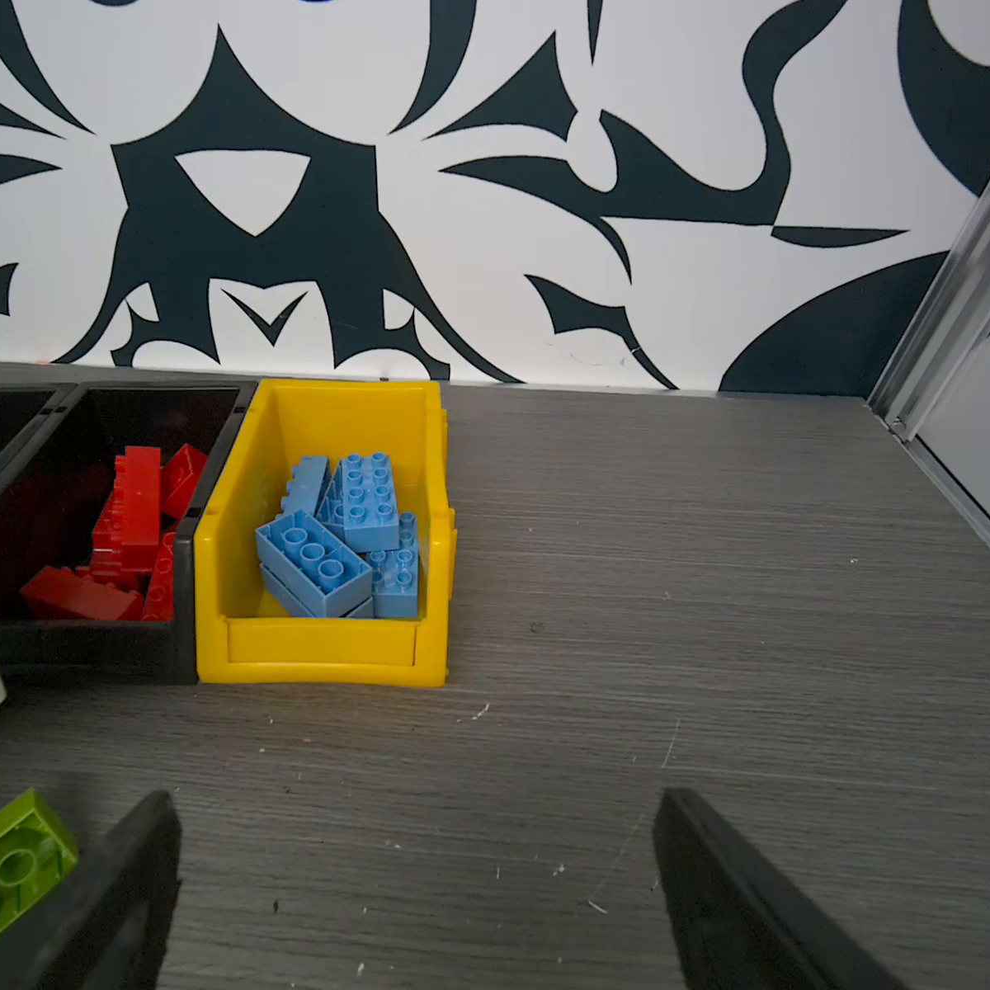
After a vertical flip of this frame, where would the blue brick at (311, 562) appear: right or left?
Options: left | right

left

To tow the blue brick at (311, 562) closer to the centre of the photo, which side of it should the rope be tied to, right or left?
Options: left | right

right

